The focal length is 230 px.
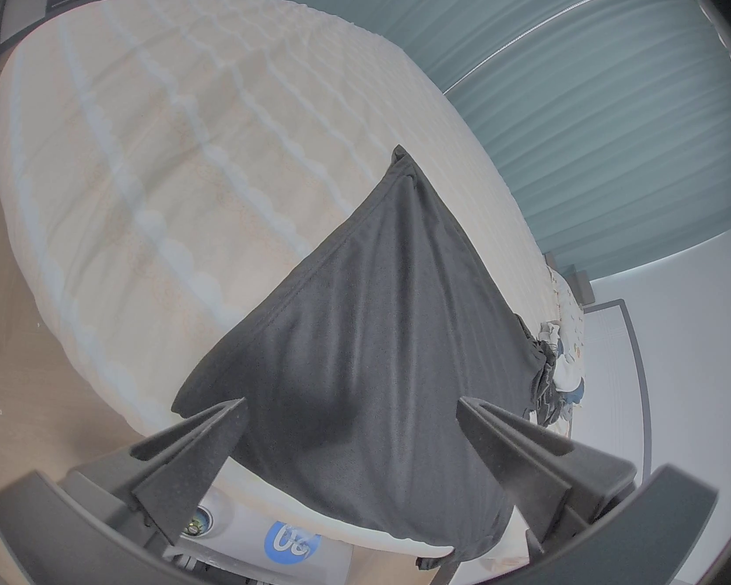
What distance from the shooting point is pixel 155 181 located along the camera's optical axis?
0.11 meters

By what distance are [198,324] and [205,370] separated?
0.03 metres

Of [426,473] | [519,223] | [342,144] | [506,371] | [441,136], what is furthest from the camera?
[519,223]

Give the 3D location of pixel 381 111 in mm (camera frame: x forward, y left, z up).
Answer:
(350, -34, 330)

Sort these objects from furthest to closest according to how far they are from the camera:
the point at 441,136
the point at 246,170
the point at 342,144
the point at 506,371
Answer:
the point at 441,136, the point at 506,371, the point at 342,144, the point at 246,170

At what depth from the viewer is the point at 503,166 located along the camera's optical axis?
1.25m

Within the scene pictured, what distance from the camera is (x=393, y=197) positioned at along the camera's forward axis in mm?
270

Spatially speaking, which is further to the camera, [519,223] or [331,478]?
[519,223]

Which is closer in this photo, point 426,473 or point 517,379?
point 426,473

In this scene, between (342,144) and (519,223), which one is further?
(519,223)

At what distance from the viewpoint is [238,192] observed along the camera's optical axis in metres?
0.15

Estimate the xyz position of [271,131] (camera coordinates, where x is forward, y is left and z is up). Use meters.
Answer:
(0.187, 0.091, 0.161)

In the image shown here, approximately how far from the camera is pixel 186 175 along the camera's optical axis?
0.13 m

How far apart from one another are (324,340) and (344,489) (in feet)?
0.38

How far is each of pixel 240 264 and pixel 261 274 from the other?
15mm

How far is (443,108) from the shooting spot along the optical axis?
2.417 feet

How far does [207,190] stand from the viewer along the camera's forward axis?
0.14m

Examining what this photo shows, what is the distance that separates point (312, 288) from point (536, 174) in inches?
67.16

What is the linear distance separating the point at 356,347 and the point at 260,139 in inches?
8.18

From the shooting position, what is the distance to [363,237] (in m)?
0.21

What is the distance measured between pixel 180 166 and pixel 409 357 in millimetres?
253

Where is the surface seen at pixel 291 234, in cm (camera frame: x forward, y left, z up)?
(17.4, 5.9, 4.6)

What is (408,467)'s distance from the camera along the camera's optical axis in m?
0.18
